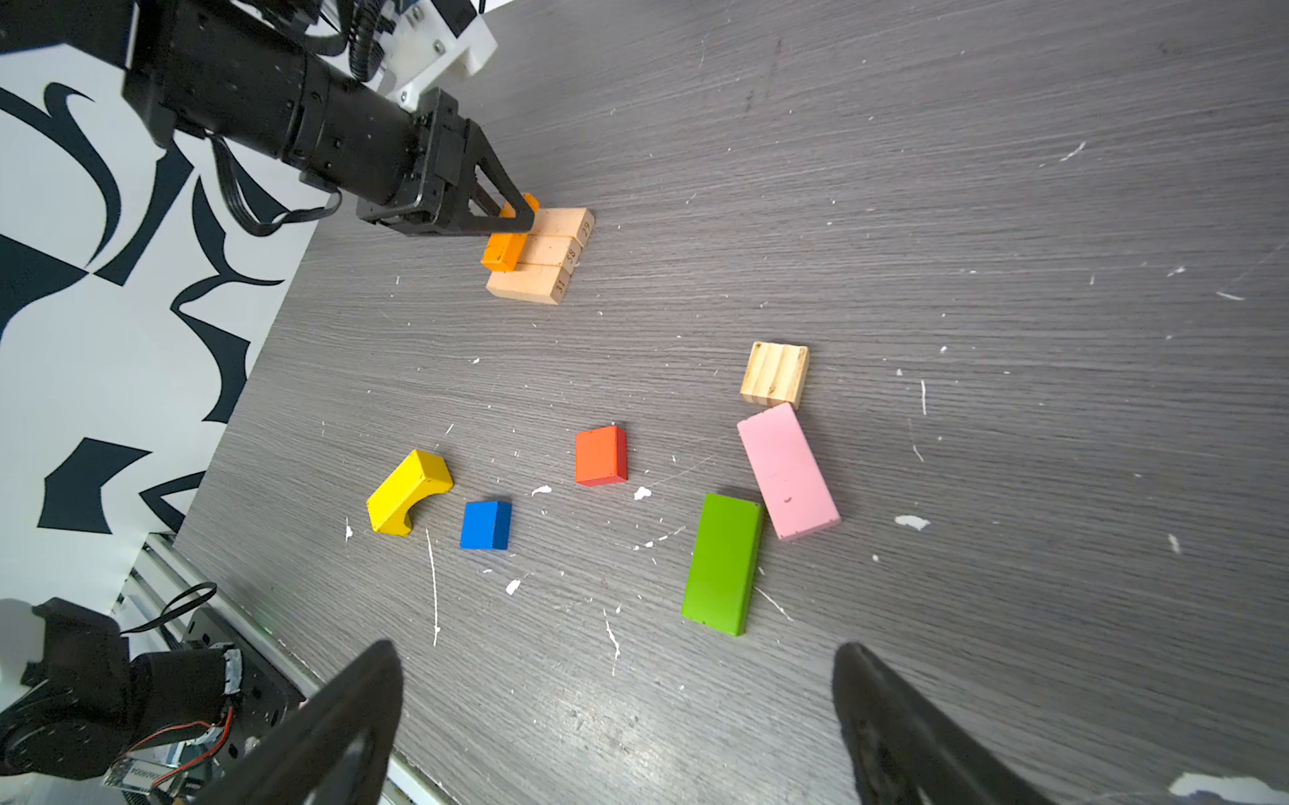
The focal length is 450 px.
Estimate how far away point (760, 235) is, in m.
0.288
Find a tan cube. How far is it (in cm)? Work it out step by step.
Location: (776, 373)
Edge pixels: (768, 407), (781, 343)
Size in the image = √((781 - 768)² + (407 - 343)²) = 65 px
Physical size ≈ 3.3 cm
Depth = focal length · physical size / size in the image = 450 · 3.3 / 65 = 22.8 cm
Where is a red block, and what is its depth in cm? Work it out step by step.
Location: (599, 455)
Edge pixels: (575, 456), (627, 455)
Size in the image = √((627 - 575)² + (456 - 455)²) = 52 px
Physical size ≈ 3.3 cm
Depth = focal length · physical size / size in the image = 450 · 3.3 / 52 = 28.6 cm
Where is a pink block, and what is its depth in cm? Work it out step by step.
Location: (787, 470)
Edge pixels: (758, 483), (816, 460)
Size in the image = √((816 - 758)² + (483 - 460)²) = 62 px
Physical size ≈ 2.9 cm
Depth = focal length · physical size / size in the image = 450 · 2.9 / 62 = 21.0 cm
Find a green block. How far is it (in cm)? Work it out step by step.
Location: (724, 564)
Edge pixels: (692, 558), (756, 571)
Size in the image = √((756 - 692)² + (571 - 558)²) = 65 px
Physical size ≈ 3.1 cm
Depth = focal length · physical size / size in the image = 450 · 3.1 / 65 = 21.5 cm
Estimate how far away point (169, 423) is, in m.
0.577
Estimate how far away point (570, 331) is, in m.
0.339
